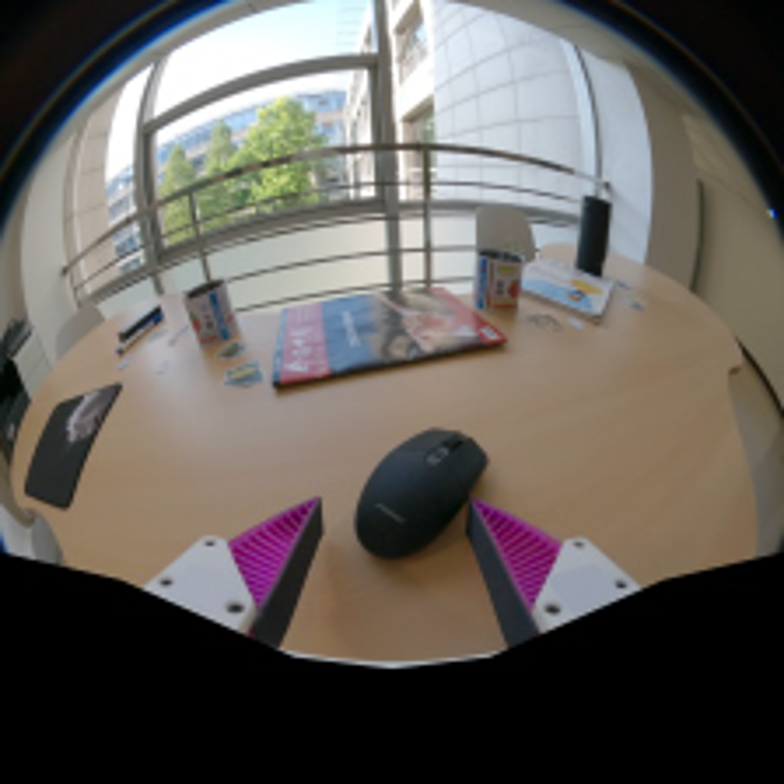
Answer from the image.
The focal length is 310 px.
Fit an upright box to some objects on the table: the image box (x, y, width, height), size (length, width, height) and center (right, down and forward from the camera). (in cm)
black computer mouse: [357, 430, 129, 130], [10.3, 5.7, 3.7], [1.9, 6.7, 19.5] cm

